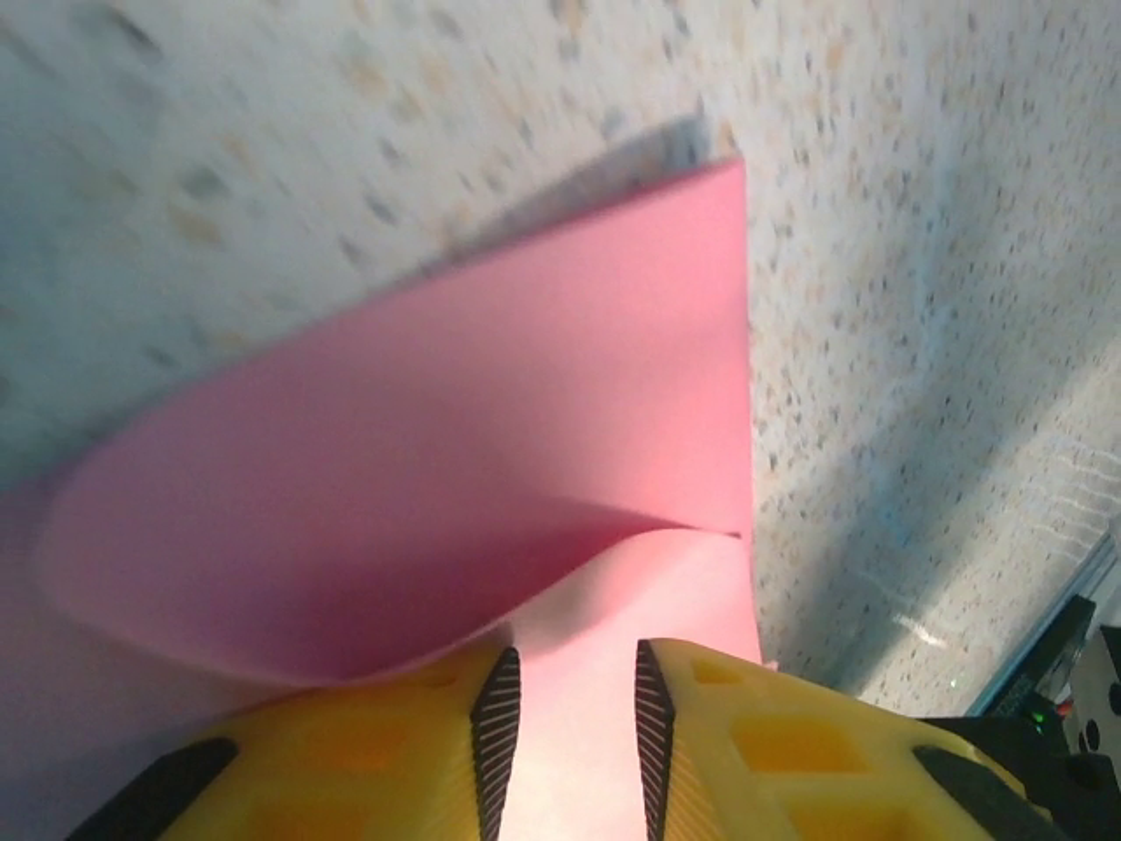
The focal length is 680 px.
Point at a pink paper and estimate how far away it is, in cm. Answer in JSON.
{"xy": [352, 500], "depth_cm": 6.8}
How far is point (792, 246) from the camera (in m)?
0.103
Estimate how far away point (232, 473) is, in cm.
6.0
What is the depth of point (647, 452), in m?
0.093
